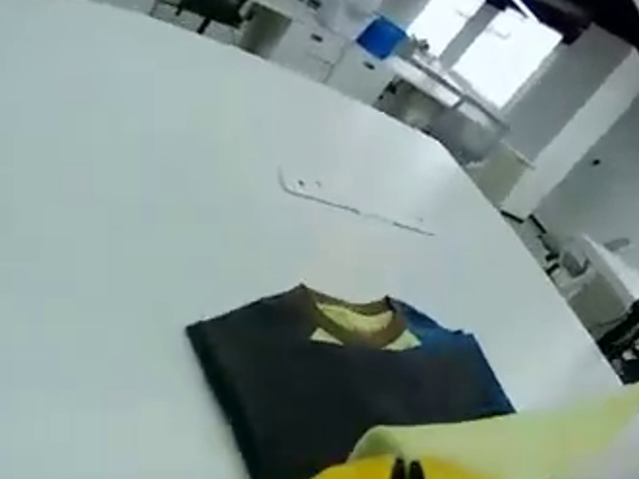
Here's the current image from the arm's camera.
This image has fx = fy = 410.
The spot at (325, 196) sits 60 cm from the camera.
The z-distance from the camera to the spot at (242, 20) is 294 cm.
Looking at the spot at (435, 232) and the spot at (616, 167), the camera sits closer to the spot at (435, 232).
